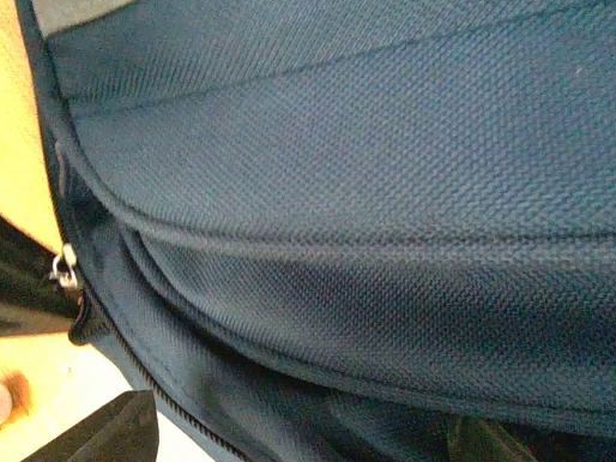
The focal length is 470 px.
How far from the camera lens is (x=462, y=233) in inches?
2.77

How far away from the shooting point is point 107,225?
0.128m

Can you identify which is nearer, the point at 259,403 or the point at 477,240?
the point at 477,240

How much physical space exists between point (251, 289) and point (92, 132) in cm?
5.3

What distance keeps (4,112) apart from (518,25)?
226 mm

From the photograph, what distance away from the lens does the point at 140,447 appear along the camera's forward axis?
9.0cm

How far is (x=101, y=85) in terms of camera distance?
10.5cm

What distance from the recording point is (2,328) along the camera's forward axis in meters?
0.137

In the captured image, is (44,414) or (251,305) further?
(44,414)

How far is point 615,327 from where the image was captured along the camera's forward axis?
68 millimetres

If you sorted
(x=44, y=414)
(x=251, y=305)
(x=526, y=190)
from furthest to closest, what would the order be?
(x=44, y=414) → (x=251, y=305) → (x=526, y=190)

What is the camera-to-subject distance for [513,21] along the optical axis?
0.068 metres

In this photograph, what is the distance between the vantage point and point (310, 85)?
8.3 cm

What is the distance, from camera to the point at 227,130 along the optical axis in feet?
0.295

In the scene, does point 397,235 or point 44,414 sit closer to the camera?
point 397,235

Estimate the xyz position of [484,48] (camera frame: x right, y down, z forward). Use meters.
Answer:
(0.026, -0.027, 0.070)

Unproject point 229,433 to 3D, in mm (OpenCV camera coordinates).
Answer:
(-19, 49, 112)

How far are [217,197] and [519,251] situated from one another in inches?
2.11

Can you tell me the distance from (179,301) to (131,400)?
0.029 metres

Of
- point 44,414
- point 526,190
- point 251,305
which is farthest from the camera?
point 44,414

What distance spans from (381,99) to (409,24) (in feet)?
0.039

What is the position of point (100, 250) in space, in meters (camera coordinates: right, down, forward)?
(-0.058, 0.005, 0.130)

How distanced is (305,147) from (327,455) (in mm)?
68
